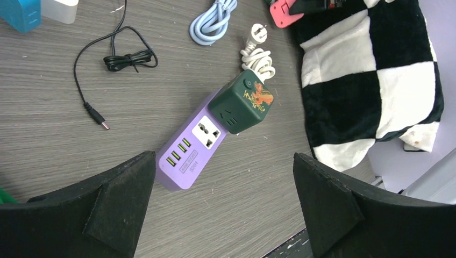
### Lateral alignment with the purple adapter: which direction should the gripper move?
left

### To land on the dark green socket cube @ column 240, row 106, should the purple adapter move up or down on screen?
up

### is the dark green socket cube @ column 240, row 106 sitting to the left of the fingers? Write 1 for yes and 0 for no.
0

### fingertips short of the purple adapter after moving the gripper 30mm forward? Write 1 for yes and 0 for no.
1

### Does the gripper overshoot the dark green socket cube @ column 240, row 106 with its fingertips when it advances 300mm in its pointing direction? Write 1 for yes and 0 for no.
1

